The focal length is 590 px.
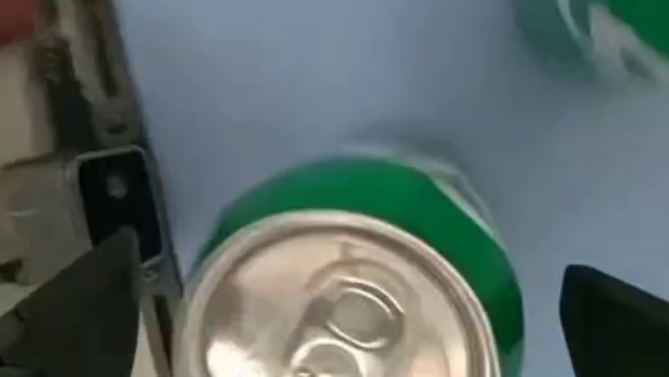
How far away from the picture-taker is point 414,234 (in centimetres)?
8.3

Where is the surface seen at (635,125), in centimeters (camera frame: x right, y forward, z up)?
(9.4, 18.4, 2.0)

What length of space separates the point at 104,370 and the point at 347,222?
0.133 ft

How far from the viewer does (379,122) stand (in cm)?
19.7

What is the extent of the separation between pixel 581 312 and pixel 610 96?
109mm

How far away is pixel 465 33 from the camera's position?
0.19 metres

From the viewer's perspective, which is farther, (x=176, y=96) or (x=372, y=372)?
(x=176, y=96)

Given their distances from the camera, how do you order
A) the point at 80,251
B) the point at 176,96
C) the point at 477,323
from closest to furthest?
the point at 477,323 < the point at 80,251 < the point at 176,96

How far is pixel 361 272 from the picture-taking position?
8.5 cm

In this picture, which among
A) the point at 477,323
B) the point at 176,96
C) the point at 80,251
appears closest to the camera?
the point at 477,323

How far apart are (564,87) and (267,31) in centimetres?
9.9

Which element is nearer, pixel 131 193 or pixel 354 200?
pixel 354 200

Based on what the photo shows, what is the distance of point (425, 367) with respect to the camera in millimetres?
86

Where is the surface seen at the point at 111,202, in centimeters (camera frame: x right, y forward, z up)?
(-7.2, 18.8, -0.4)

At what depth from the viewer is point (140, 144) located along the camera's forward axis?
0.21 m

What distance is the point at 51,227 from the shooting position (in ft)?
0.58

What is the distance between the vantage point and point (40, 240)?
179 mm

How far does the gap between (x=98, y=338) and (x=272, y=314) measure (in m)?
0.03

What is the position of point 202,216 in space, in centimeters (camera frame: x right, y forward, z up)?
(-4.9, 21.6, -1.0)

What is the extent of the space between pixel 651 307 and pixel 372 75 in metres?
0.13

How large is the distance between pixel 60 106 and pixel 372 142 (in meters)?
0.10

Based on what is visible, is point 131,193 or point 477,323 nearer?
point 477,323

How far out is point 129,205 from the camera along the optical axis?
19.6cm
